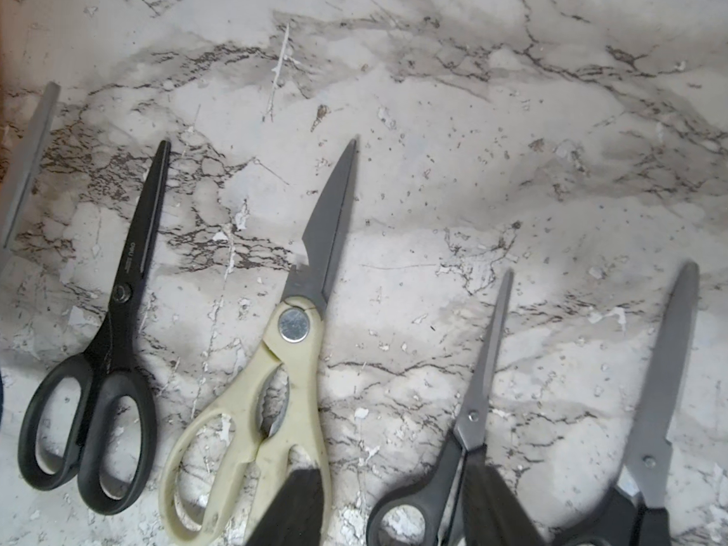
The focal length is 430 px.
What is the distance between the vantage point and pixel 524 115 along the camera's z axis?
193 millimetres

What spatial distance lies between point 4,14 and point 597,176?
0.32 metres

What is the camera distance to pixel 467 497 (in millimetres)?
96

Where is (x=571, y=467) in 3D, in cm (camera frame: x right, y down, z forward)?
(9.3, 8.0, 19.0)

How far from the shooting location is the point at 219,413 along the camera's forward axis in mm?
208

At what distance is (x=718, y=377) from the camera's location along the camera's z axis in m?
0.18

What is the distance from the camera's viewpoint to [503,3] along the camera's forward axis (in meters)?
0.20

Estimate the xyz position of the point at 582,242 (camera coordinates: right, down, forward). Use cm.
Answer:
(9.9, -1.3, 18.9)

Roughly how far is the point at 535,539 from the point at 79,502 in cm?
24.8

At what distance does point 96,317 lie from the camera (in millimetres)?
231

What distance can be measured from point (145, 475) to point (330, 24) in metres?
0.23

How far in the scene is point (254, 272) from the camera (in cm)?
21.6

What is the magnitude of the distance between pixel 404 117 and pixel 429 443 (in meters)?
0.14

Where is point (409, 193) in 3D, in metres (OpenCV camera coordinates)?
(0.022, -0.036, 0.202)

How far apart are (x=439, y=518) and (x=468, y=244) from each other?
11.5 centimetres

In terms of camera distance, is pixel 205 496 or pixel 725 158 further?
pixel 205 496

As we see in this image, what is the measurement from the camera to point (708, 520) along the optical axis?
180mm

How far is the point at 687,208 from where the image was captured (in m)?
0.18

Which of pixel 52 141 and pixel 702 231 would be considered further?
pixel 52 141

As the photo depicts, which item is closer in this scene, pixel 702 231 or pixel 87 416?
pixel 702 231

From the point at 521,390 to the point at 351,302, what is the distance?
0.09 metres
